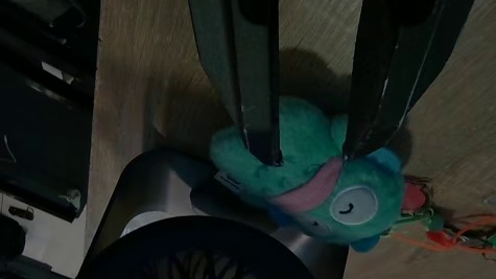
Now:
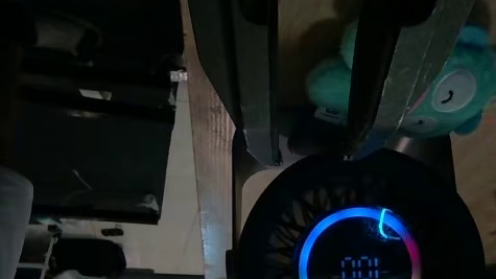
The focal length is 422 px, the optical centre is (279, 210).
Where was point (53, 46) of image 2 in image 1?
[30, 9]
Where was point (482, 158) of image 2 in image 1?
[382, 277]
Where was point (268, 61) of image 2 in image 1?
on the gripper
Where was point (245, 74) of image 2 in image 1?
on the gripper
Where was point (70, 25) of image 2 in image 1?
out of view
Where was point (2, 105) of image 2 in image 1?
out of view
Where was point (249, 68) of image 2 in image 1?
on the gripper
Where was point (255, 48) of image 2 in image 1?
on the gripper
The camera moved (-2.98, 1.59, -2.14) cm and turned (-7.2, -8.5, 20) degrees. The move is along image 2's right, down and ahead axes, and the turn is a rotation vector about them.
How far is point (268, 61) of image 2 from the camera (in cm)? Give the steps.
Same point in image 1: it moves with the camera, so can't triangulate
Depth ≈ 7.2 cm
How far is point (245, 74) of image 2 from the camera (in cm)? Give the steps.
Same point in image 1: it moves with the camera, so can't triangulate
Depth ≈ 7.4 cm
